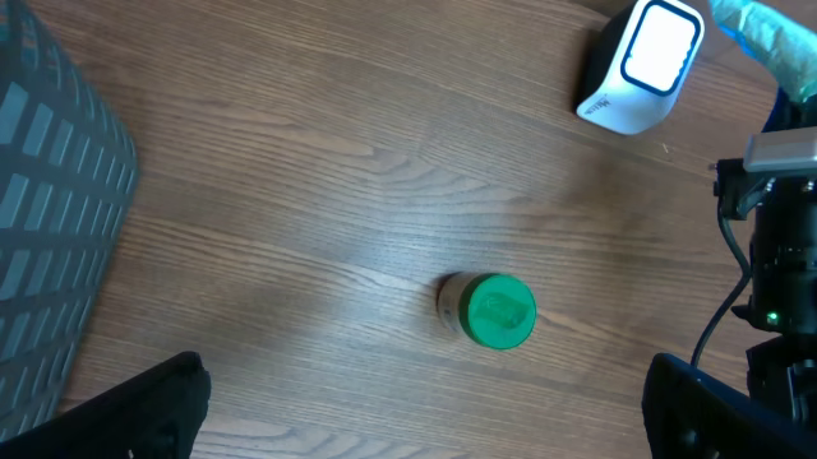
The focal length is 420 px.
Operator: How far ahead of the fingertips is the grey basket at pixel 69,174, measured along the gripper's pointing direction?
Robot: 15.5cm
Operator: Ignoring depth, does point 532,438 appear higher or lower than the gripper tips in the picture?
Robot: lower
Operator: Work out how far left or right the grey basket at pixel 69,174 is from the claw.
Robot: 19.6cm to the left
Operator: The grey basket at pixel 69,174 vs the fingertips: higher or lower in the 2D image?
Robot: higher
